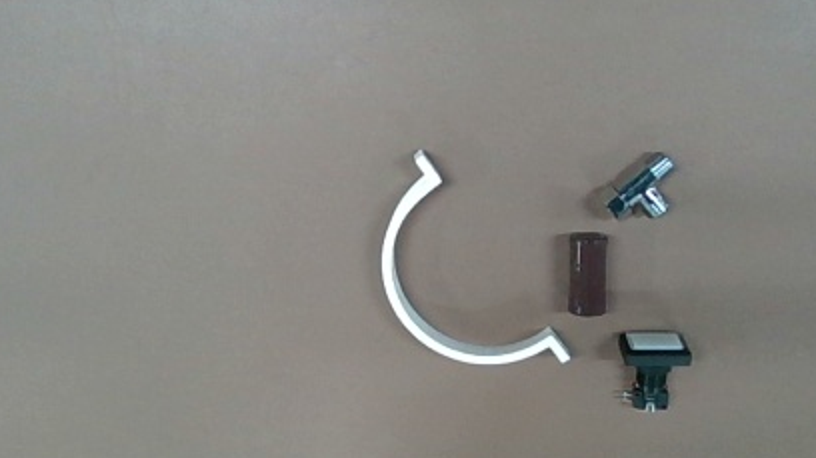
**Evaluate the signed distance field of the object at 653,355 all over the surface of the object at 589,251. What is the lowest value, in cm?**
3.1 cm

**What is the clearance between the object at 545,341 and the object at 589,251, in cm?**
2.0 cm

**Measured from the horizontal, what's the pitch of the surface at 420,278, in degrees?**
0°

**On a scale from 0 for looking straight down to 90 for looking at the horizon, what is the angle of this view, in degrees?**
12°

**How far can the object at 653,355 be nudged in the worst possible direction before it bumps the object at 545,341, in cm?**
4.1 cm

